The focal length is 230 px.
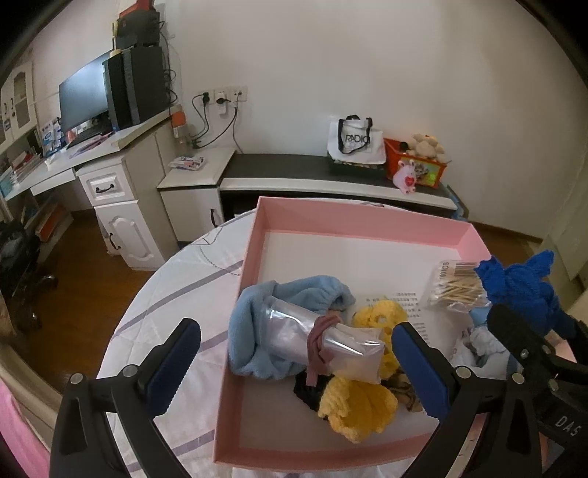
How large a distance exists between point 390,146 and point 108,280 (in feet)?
6.04

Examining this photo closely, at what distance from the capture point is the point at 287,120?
1006mm

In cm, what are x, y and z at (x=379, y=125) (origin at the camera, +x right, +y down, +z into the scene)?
(40.7, -67.1, 99.4)

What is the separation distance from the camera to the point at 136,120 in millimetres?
715

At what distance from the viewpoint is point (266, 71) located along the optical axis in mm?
811

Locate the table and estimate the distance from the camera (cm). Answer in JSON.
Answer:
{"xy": [176, 294], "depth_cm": 28.3}

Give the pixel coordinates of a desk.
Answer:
(99, 161)

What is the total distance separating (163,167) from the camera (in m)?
0.96

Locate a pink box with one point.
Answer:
(349, 217)

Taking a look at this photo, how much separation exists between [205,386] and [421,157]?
4.056 feet

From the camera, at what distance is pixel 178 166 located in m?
1.02

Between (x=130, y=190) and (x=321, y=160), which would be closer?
(x=130, y=190)

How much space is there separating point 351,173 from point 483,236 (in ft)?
4.43

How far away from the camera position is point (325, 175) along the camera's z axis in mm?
1080

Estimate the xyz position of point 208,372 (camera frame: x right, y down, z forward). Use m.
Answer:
(-0.097, 0.123, 0.223)

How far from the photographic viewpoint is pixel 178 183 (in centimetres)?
92.9

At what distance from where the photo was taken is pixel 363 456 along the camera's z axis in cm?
15.8

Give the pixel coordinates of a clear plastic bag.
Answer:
[330, 342]

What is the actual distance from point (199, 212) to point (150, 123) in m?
0.50

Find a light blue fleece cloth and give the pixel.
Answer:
(257, 324)

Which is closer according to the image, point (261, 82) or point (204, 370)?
point (204, 370)
